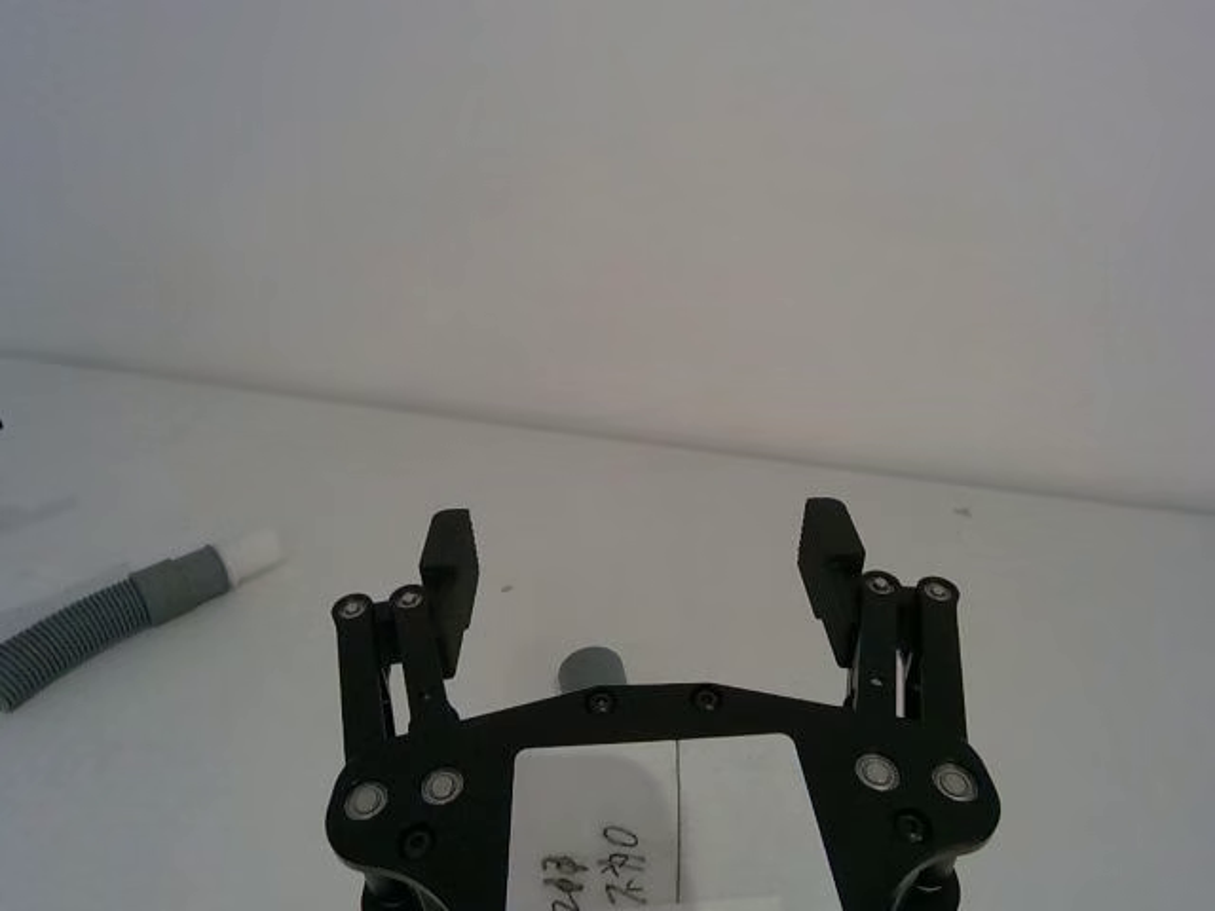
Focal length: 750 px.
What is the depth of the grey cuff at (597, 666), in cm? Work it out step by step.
True size ≈ 2.5 cm
Endpoints: (559, 672), (620, 663)
Size in the image = √((620 − 559)² + (672 − 663)²) = 62 px
Distance from the camera = focal length × true size ÷ size in the image = 750 × 2.5 ÷ 62 = 30.2 cm
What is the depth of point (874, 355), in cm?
44.1
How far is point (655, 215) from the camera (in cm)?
41.6
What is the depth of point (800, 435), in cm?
47.9
